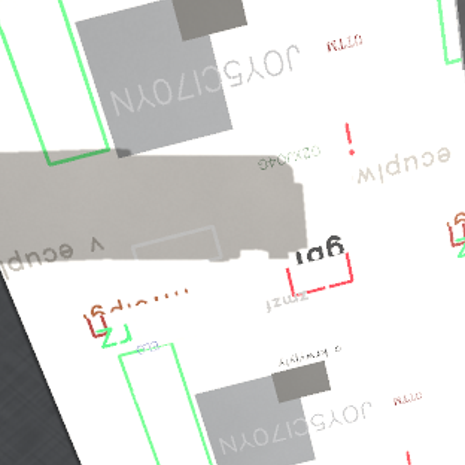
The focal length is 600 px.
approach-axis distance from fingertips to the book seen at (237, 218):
7.4 cm
